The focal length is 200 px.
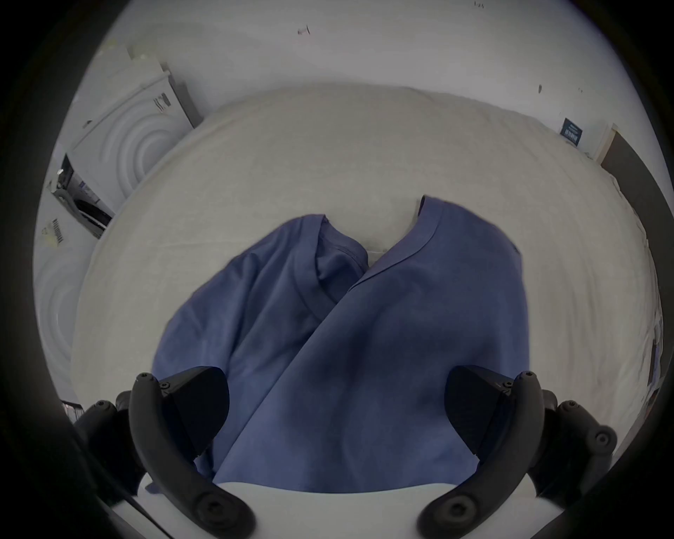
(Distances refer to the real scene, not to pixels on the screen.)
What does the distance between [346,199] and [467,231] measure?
12.5cm

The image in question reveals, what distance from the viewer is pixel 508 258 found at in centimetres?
12.2

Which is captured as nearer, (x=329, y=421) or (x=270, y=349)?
(x=329, y=421)

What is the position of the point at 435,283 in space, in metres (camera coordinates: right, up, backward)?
(0.066, -0.009, -0.124)

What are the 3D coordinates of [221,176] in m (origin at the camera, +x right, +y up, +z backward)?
(-0.189, 0.153, -0.266)

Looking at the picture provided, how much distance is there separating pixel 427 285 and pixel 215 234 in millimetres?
228

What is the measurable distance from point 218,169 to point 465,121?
52.2 centimetres

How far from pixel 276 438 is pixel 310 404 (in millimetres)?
34

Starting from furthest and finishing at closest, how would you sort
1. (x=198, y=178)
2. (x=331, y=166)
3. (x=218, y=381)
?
(x=198, y=178)
(x=331, y=166)
(x=218, y=381)

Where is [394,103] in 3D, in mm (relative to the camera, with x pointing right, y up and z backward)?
(135, 400, -354)

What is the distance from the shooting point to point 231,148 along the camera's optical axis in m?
0.315

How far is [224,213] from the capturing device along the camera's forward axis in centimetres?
22.1

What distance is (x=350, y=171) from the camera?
8.93 inches

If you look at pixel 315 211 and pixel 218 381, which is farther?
pixel 315 211

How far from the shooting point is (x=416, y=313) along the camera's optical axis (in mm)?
117

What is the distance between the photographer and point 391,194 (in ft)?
0.663

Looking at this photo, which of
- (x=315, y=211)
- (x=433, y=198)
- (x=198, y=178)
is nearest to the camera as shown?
(x=433, y=198)

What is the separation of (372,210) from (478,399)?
180mm

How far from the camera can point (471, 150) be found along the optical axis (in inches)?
9.38

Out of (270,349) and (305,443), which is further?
(270,349)

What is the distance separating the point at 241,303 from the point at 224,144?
394mm

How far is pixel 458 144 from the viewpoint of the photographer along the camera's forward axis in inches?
9.73

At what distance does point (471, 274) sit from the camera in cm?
12.3
